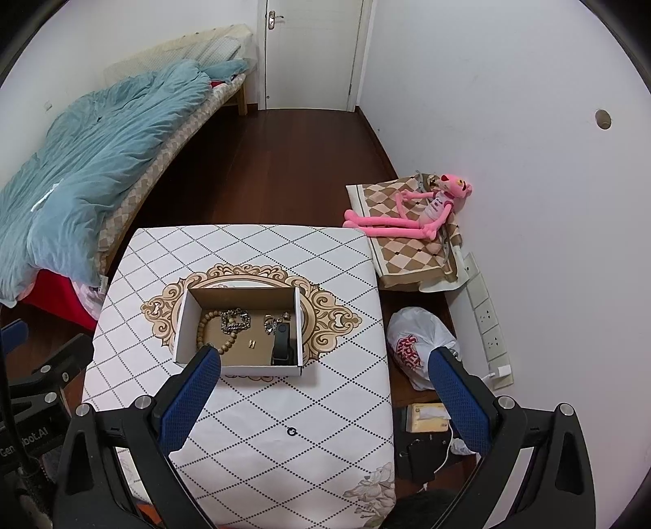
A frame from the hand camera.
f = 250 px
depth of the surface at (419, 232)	83.2 centimetres
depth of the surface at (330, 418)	32.6 centimetres
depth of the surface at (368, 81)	161.8 centimetres
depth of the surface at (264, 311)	41.1 centimetres
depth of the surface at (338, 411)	33.3 centimetres
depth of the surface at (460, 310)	77.6 centimetres
